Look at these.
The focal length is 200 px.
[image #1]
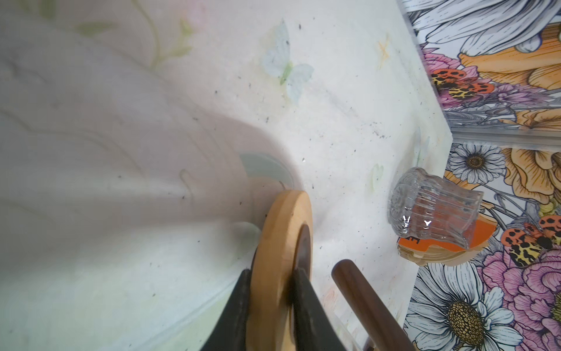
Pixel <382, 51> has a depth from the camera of 20.9cm.
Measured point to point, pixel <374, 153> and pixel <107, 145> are 25.1cm apart.
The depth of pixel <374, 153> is 24.2cm.
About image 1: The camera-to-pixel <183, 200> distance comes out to 10.0cm.
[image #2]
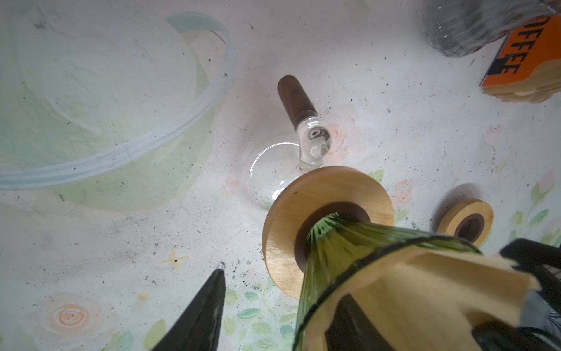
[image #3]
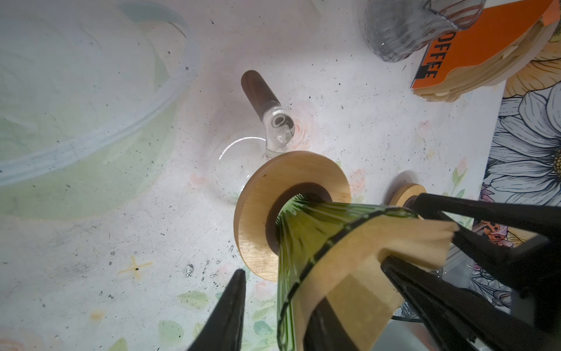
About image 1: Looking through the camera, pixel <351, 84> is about 18.2cm away.
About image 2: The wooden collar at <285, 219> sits 12.6cm from the camera.
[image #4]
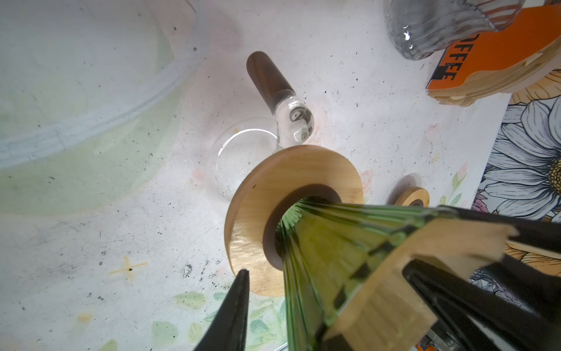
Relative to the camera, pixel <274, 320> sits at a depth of 34.2cm.
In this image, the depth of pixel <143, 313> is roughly 23.3cm.
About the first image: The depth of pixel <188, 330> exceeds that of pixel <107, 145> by 3.8cm.
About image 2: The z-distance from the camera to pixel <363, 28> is 22.4cm.
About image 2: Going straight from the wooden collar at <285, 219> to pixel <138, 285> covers 24.3cm.
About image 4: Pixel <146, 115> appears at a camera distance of 17.6cm.
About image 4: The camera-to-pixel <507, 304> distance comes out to 7.3cm.
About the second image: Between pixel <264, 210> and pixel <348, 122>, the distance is 15.0cm.
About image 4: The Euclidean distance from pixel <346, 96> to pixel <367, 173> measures 13.1cm.
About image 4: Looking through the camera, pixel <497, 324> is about 7.1cm away.
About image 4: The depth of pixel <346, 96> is 26.0cm.
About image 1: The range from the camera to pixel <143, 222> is 9.0cm.
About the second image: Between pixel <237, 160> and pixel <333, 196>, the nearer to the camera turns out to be pixel <333, 196>.
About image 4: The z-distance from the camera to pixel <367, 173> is 32.6cm.
